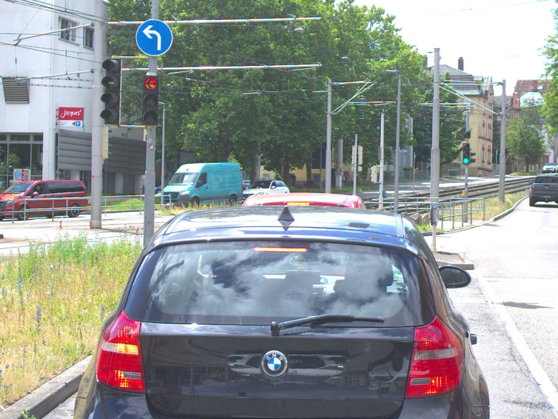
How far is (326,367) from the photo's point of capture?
4.36 metres

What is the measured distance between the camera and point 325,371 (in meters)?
4.32

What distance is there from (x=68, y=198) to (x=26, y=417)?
1672 inches

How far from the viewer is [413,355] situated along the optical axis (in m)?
4.57

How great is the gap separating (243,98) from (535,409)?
62850mm

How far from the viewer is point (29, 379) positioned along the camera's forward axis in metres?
8.23

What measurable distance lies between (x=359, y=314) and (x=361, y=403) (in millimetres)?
711

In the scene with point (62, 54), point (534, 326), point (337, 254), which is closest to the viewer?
point (337, 254)

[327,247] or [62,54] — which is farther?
[62,54]

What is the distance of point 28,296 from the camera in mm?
13550

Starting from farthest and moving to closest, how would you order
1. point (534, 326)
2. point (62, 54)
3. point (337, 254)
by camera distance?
point (62, 54)
point (534, 326)
point (337, 254)

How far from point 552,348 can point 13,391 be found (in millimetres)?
5918

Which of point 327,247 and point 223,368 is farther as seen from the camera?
point 327,247

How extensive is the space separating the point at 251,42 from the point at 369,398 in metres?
69.4

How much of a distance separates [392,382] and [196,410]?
0.73 metres

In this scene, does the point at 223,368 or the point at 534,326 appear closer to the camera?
the point at 223,368

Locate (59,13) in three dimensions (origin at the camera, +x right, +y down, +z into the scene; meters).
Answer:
(-12.63, -11.16, 68.67)

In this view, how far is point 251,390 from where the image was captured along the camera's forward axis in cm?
440

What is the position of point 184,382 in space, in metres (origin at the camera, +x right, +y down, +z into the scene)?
(-0.36, 0.65, 4.52)

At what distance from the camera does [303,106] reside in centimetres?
7471

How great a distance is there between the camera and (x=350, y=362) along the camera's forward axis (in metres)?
4.41

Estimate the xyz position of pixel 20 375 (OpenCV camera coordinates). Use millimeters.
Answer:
(-1771, 1126, 8202)

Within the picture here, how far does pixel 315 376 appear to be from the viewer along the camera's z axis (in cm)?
431
